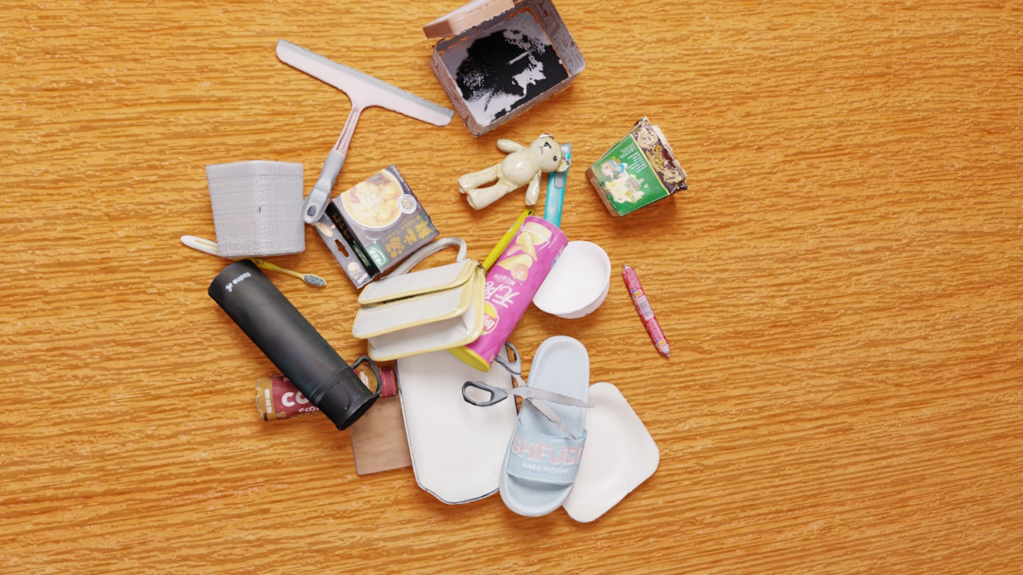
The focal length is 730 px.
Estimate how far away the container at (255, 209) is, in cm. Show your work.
Opposite edges: (211, 207), (303, 207)
Physical size across the view ~ 11.4 cm
Size in the image = 303 - 211 = 92 px
Depth = focal length * physical size / size in the image = 730 * 11.4 / 92 = 90.5 cm
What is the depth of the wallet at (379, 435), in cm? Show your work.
Opposite edges: (377, 399), (389, 470)
Physical size across the view ~ 9.8 cm
Size in the image = sqrt((389 - 377)**2 + (470 - 399)**2) = 72 px
Depth = focal length * physical size / size in the image = 730 * 9.8 / 72 = 99.4 cm
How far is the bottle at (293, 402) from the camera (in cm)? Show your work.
Opposite edges: (255, 400), (396, 379)
Physical size across the view ~ 18.6 cm
Size in the image = sqrt((396 - 255)**2 + (400 - 379)**2) = 143 px
Depth = focal length * physical size / size in the image = 730 * 18.6 / 143 = 95.0 cm
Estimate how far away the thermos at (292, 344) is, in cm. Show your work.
Opposite edges: (221, 270), (361, 415)
Physical size across the view ~ 25.3 cm
Size in the image = sqrt((361 - 221)**2 + (415 - 270)**2) = 202 px
Depth = focal length * physical size / size in the image = 730 * 25.3 / 202 = 91.4 cm
